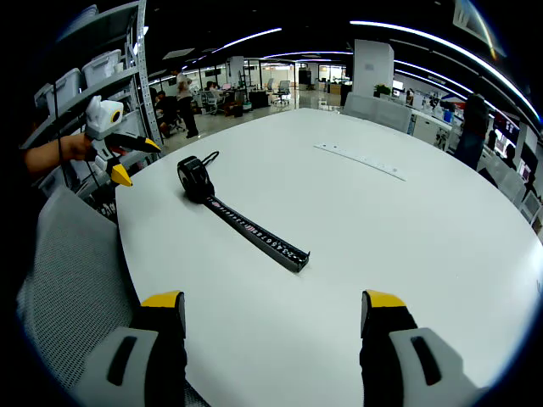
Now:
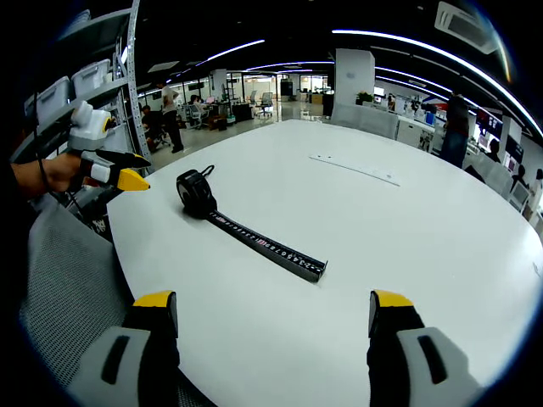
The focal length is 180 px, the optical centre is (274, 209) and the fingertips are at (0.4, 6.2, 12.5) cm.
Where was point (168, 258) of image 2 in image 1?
[165, 240]
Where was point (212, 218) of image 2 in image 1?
[208, 202]
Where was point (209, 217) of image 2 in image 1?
[206, 202]
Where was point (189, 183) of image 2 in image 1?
[188, 169]
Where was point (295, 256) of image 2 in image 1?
[280, 244]
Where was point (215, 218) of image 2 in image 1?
[211, 203]
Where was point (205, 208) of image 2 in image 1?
[203, 193]
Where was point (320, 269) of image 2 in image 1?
[302, 259]
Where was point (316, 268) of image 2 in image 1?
[298, 258]
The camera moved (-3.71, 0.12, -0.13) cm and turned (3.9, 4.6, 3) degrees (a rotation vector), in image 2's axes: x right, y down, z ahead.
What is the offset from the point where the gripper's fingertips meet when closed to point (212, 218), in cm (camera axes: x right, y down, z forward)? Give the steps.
Same point in image 1: (208, 202)
Lens distortion: small
Corrected for the turn = (208, 202) rotated by (-3.9, -4.6, -3) degrees = (191, 218)
Disparity in x = 191 - 212 = -21 px
Pixels from centre = 191 - 274 = -83 px
Depth = (focal length * move right - pixels from centre * move ahead) / disparity = (180 * (-3.71) - (-83) * (-0.13)) / (-21) = (-667.8 - 10.79) / (-21) = -678.59 / (-21) = 32.3 cm
Right of the camera ≈ -11.7 cm
Down from the camera ≈ 1.6 cm
Offset = (right, down, depth) - fingertips = (-11.7, 1.6, 32.3) - (0.4, 6.2, 12.5) = (-12.1, -4.6, 19.8) cm
Is that point where the fingertips would close? no
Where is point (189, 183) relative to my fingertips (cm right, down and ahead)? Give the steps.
Same point in image 1: (188, 169)
Lens distortion: too large to triangulate
Depth ≈ 30.0 cm
Right of the camera ≈ -15.5 cm
Down from the camera ≈ -4.8 cm
Offset = (right, down, depth) - fingertips = (-15.5, -4.8, 30.0) - (0.4, 6.2, 12.5) = (-15.9, -11.0, 17.5) cm
Is that point where the fingertips would close? no
